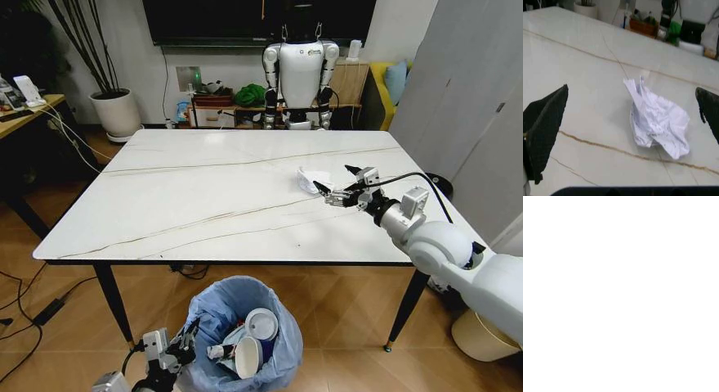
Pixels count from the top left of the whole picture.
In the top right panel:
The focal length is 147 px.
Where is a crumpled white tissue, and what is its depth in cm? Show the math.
Pixel: (657, 119)
Edge pixels: (631, 122), (686, 112)
Size in the image = √((686 − 631)² + (122 − 112)²) = 56 px
True size ≈ 11.5 cm
Depth = focal length × true size ÷ size in the image = 147 × 11.5 ÷ 56 = 30.2 cm
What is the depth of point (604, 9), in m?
2.514
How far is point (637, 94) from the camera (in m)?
0.280
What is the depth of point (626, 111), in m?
0.341
